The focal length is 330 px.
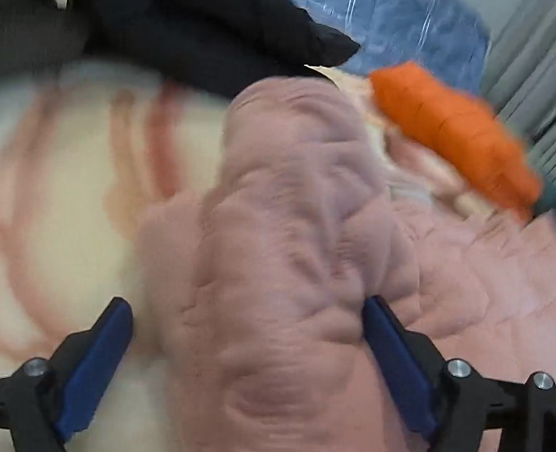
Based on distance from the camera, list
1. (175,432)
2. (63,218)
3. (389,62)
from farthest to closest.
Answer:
(389,62), (63,218), (175,432)

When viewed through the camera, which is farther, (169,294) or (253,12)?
(253,12)

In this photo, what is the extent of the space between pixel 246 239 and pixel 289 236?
1.2cm

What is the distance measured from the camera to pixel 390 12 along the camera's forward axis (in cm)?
86.4

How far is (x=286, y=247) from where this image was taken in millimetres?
92

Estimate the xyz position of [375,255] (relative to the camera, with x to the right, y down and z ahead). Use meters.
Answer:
(0.033, 0.010, 0.107)

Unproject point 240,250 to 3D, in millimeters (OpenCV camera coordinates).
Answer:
(-10, 7, 89)

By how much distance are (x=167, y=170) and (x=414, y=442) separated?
16.9 cm

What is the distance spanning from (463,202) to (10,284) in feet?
1.32

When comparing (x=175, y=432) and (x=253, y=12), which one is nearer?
(x=175, y=432)

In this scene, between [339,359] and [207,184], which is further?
[207,184]

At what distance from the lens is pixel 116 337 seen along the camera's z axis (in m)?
0.09

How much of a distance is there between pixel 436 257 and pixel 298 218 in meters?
0.10

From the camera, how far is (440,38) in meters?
0.96

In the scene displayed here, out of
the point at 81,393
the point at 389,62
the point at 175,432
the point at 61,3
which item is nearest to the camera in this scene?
the point at 81,393

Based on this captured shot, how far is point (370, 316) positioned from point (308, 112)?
0.239 ft

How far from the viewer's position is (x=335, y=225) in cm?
10.1

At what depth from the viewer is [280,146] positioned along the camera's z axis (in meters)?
0.10

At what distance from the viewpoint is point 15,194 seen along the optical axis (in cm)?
12.2

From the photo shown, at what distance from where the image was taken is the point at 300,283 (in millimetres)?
89

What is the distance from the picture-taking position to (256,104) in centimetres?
11.9

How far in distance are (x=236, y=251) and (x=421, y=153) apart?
361 mm

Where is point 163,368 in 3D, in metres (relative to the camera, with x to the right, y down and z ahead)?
(-0.041, 0.053, 0.110)
